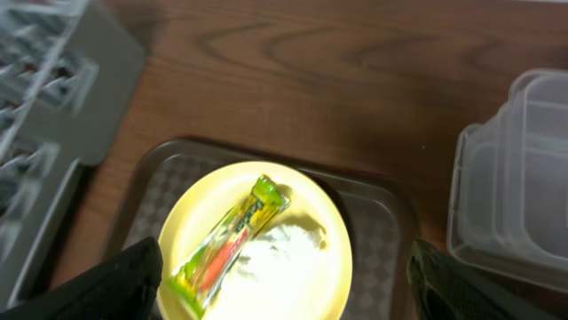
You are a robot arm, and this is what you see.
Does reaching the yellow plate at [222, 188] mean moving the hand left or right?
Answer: Going by the photo, left.
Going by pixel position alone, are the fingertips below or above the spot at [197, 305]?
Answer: The fingertips appear above the spot at [197, 305] in the photo.
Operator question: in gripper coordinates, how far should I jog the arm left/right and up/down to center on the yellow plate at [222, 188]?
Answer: It's 6.1 centimeters left and 7.8 centimeters down.
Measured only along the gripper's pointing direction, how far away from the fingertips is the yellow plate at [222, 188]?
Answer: 18.3 centimeters forward.
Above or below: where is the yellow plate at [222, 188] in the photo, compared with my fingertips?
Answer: The yellow plate at [222, 188] appears above the fingertips in the photo.
